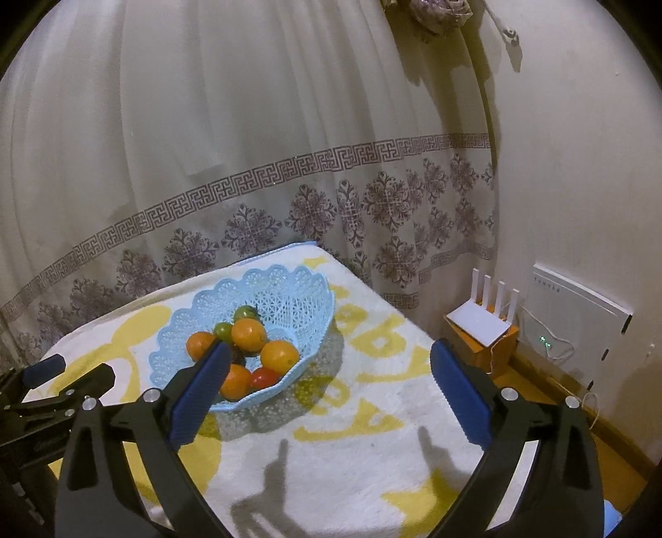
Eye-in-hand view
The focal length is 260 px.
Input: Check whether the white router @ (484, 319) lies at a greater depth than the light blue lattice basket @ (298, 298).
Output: yes
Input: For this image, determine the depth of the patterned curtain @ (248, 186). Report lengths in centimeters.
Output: 52.0 centimeters
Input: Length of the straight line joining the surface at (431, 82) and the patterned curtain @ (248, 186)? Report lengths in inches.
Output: 24.8 inches
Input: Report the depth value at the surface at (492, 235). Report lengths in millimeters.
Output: 752 millimeters
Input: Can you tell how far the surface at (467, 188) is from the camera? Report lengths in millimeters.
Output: 743 millimeters
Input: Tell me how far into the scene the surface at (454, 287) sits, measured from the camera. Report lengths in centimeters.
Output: 89.1 centimeters
